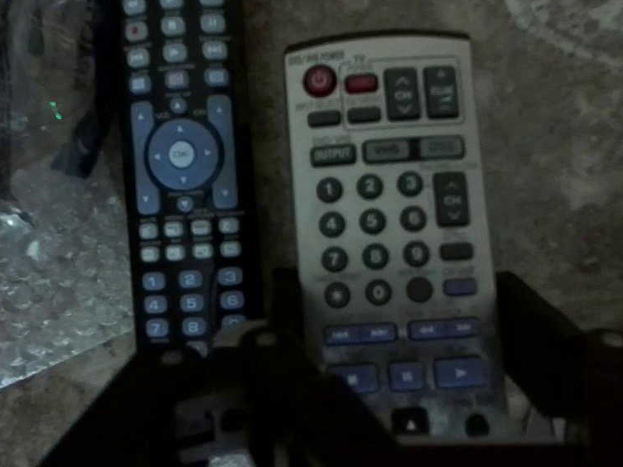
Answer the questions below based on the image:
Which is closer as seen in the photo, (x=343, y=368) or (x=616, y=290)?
(x=343, y=368)

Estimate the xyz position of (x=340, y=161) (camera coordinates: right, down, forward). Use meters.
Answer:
(0.007, -0.019, 0.155)

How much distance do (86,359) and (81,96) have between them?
108 millimetres

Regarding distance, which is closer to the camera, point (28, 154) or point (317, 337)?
point (317, 337)

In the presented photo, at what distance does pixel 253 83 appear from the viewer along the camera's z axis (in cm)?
23.7

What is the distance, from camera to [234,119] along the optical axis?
0.209 m

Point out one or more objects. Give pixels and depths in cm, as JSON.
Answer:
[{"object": "grey remote", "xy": [390, 223], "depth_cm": 15.4}]

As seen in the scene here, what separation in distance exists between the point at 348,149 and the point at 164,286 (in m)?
0.089

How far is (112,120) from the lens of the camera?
23.8 cm

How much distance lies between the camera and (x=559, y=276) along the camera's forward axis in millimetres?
217

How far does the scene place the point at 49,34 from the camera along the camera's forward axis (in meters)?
0.224

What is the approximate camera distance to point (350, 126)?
0.512 feet

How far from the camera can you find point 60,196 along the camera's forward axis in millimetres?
243

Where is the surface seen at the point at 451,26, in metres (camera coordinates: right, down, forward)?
(0.050, -0.075, 0.221)

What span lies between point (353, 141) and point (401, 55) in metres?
0.025

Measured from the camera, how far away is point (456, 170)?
0.155 meters

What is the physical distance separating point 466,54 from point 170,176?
10.5cm

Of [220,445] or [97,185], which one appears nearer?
[220,445]
